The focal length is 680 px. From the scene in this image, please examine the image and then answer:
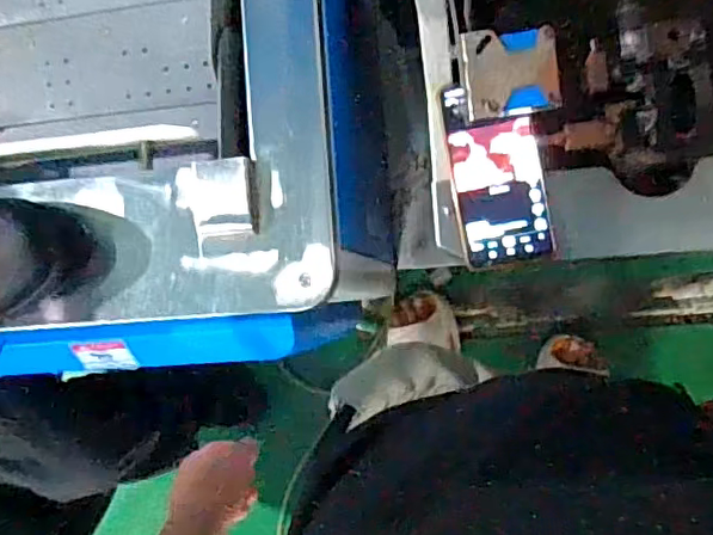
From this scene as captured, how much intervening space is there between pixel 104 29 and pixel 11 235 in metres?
0.284

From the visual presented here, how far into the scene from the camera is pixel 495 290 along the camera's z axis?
140.2 cm

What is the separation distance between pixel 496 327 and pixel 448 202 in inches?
33.26

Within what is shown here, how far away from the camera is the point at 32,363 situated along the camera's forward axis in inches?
29.40

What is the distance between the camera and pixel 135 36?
808mm

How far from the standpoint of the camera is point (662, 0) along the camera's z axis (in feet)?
2.463

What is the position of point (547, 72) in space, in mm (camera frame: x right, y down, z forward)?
(125, -127, 443)

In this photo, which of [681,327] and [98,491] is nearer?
[98,491]

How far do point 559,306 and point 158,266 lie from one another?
0.919 metres

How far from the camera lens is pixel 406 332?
4.435ft

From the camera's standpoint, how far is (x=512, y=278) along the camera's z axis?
1394mm

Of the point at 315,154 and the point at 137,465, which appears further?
the point at 137,465

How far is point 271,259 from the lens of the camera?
710mm

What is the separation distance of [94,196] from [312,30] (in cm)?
29.3

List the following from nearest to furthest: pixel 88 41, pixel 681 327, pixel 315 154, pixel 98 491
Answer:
pixel 315 154 < pixel 88 41 < pixel 98 491 < pixel 681 327

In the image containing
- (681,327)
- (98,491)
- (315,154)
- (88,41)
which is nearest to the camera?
(315,154)

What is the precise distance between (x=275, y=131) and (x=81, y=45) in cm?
30.2

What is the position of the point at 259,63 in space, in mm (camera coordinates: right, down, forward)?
(-103, -216, 722)

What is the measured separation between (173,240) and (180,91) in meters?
0.198

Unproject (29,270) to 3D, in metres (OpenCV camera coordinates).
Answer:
(-0.341, 0.003, 0.707)

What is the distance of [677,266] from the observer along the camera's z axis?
134.9cm

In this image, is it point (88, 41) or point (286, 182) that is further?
point (88, 41)

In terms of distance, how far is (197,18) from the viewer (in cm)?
79.4
